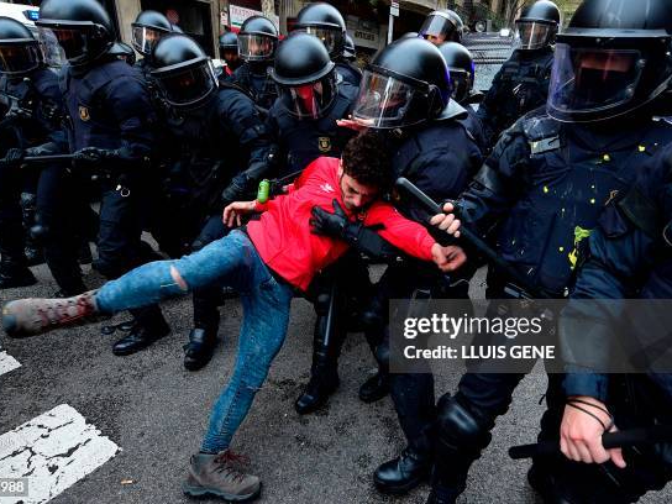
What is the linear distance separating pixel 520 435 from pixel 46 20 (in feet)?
13.3

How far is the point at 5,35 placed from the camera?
3.31 metres

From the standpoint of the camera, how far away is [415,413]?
83.6 inches

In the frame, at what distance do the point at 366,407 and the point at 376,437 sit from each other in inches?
10.7

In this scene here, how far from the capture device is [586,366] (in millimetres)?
1300

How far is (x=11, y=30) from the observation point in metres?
3.33

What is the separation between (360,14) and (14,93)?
18641 millimetres

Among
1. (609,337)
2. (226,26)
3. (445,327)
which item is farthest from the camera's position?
(226,26)

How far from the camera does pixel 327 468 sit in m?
2.29

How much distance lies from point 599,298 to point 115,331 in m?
3.35

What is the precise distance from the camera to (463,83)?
3844 millimetres

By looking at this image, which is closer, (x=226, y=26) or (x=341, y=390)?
(x=341, y=390)

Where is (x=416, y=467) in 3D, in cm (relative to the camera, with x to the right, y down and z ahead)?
(39, 106, 214)

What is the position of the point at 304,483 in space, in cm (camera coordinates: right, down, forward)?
(-16, 117, 219)

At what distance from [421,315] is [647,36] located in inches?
55.5

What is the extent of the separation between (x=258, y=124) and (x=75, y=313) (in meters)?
1.99

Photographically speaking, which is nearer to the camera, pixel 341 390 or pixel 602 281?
pixel 602 281

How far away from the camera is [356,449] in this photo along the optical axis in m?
2.43

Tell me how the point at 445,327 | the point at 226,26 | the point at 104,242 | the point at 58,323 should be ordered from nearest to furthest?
the point at 58,323 → the point at 445,327 → the point at 104,242 → the point at 226,26

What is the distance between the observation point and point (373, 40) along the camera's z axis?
826 inches

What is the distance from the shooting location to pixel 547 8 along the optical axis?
4635 mm

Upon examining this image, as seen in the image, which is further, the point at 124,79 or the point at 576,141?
the point at 124,79

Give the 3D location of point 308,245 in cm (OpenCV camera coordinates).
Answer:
(-13, -3, 204)
